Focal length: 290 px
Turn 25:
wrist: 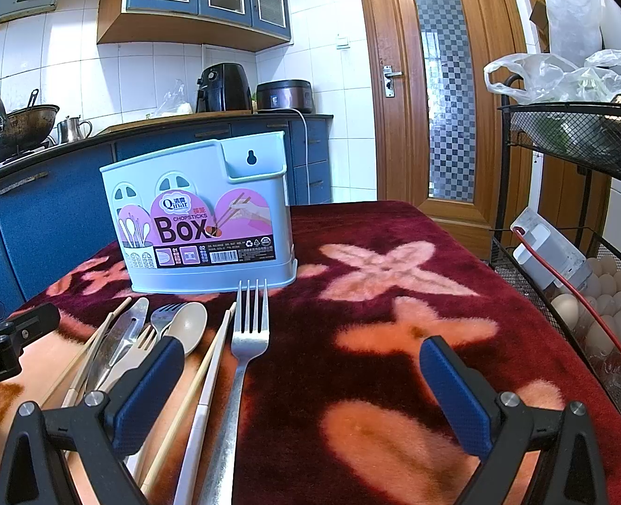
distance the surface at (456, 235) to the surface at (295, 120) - 1.038 m
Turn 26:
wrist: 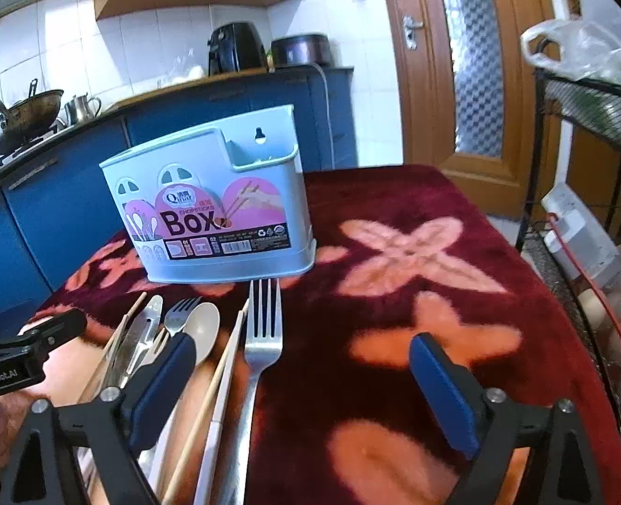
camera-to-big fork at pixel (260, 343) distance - 0.180 m
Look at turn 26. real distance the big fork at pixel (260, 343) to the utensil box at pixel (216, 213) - 0.112 m
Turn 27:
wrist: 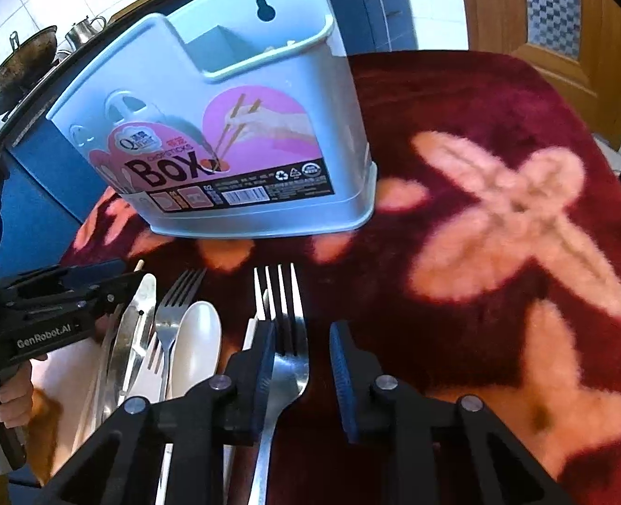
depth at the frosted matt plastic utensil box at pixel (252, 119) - 0.108 m
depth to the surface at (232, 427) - 0.062 m
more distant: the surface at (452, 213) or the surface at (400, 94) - the surface at (400, 94)
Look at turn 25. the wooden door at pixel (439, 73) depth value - 1.131 m
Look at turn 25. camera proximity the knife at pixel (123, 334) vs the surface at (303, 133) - the knife at pixel (123, 334)
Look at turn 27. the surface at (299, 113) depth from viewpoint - 0.105 m
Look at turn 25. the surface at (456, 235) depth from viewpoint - 1.431 m
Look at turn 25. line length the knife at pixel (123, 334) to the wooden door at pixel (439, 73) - 1.583 m
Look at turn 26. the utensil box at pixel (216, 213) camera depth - 0.225 m
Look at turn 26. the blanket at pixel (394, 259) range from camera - 0.254 m
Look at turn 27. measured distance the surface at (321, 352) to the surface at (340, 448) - 0.044 m
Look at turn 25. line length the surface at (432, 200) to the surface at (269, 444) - 1.529 m
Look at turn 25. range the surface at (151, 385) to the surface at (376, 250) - 0.286 m
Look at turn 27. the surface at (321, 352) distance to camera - 0.120 m
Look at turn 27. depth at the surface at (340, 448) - 0.093 m
